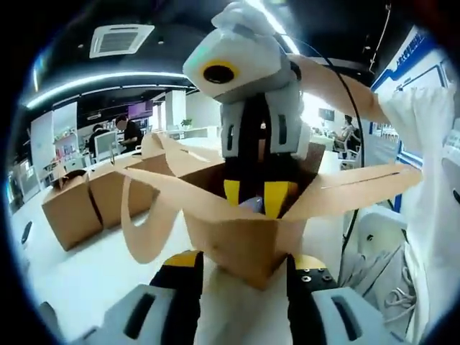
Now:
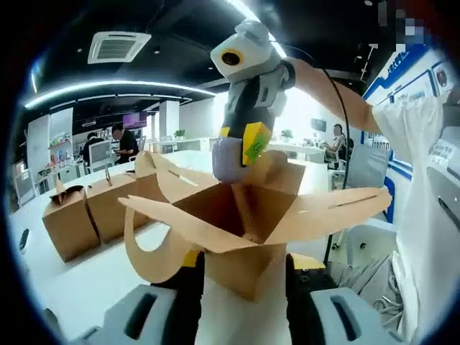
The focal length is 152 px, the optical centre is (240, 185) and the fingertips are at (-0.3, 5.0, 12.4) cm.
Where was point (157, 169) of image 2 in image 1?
[165, 150]
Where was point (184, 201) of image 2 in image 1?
[192, 175]
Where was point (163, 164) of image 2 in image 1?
[171, 145]
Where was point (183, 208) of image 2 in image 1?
[190, 181]
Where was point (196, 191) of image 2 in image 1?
[206, 166]
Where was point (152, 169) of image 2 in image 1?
[159, 150]
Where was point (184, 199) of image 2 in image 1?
[192, 173]
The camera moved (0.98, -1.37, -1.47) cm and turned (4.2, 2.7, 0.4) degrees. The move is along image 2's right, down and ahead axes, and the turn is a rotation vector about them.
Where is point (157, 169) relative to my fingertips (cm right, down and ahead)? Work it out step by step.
Match in image 1: (165, 150)
Lens distortion: too large to triangulate
Depth by eye ≈ 25.7 cm
Right of the camera ≈ -15.8 cm
Down from the camera ≈ -3.0 cm
From the fingertips = (right, down, depth) - fingertips = (-15.8, -3.0, 25.7) - (-0.3, 5.0, 12.4) = (-15.5, -8.0, 13.3) cm
Between the fingers? no
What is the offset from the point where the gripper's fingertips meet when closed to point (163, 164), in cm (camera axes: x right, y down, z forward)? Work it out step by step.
Match in image 1: (171, 145)
Lens distortion: small
Corrected for the turn = (171, 145) rotated by (-4.2, -2.7, -0.4) degrees = (163, 156)
Parallax in y = 156 - 164 = -8 px, too small to triangulate
Depth by eye ≈ 27.3 cm
Right of the camera ≈ -15.4 cm
Down from the camera ≈ -4.0 cm
From the fingertips = (right, down, depth) - fingertips = (-15.4, -4.0, 27.3) - (-0.3, 5.0, 12.4) = (-15.1, -9.0, 14.9) cm
Between the fingers? no
